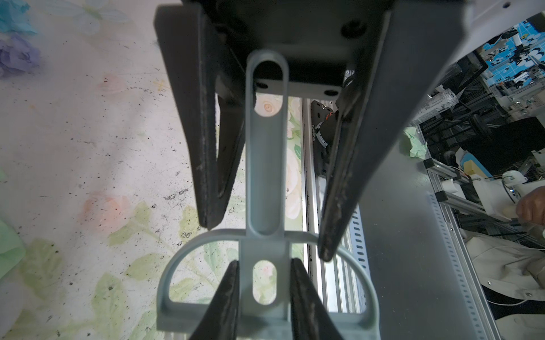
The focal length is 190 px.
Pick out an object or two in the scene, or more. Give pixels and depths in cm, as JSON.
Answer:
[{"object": "handle", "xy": [265, 176], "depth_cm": 8.9}]

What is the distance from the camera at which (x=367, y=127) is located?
0.060 m

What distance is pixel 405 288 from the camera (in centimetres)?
39.2

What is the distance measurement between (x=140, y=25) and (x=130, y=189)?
0.287 metres

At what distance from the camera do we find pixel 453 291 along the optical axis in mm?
462

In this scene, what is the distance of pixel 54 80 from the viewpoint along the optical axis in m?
0.248

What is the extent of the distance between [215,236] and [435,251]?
63.4cm

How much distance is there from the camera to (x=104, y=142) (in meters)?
0.247

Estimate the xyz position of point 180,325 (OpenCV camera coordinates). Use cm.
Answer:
(-4.1, 7.3, 9.2)

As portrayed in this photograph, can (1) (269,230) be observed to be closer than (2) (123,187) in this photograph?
Yes

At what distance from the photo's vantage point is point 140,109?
11.23 inches

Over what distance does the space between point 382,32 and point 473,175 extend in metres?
0.991

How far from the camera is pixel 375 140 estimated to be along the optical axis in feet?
0.198

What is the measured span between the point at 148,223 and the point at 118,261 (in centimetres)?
4.4

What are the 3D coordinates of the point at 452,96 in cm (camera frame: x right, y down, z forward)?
(58.1, -19.6, 59.4)

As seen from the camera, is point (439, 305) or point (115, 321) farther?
point (439, 305)

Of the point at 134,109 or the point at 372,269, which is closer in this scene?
the point at 134,109

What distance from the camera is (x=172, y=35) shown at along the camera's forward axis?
2.71 inches
